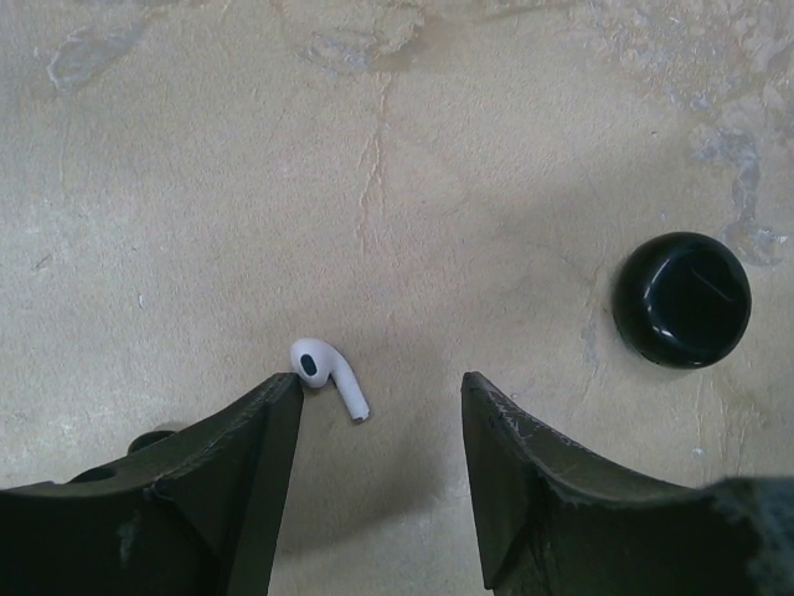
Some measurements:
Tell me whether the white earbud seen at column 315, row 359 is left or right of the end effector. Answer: left
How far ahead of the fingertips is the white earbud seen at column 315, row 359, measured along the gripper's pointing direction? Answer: approx. 1.0 centimetres
